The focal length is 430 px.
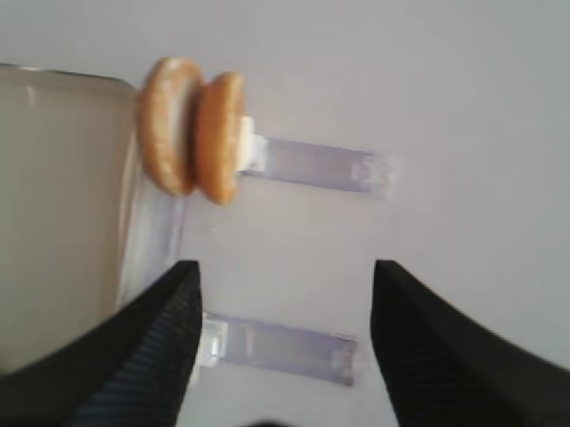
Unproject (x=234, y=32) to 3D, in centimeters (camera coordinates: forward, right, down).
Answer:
(36.3, -4.4, -13.9)

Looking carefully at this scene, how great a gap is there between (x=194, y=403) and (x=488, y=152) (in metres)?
0.304

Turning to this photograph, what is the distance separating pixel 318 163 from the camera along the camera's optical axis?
0.350 m

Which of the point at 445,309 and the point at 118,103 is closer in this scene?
the point at 445,309

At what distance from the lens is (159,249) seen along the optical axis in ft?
1.161

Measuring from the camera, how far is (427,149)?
34.9cm

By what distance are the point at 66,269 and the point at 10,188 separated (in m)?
0.083

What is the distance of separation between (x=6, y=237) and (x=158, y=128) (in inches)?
7.82

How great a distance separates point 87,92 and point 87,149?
4.7 centimetres

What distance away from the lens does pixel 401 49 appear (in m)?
0.355

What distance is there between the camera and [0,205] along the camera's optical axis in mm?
360

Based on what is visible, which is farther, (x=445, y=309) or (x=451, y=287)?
(x=451, y=287)

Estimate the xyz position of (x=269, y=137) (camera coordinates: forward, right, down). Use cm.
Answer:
(35.3, -1.5, -5.1)

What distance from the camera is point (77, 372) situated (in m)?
0.067

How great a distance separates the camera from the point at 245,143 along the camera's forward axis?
30.8 cm

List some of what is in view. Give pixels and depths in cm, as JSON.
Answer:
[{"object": "tray", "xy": [53, 223], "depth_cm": 35.8}, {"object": "bun halves", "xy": [191, 129], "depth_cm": 28.9}]

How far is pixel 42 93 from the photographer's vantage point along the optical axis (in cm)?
36.6
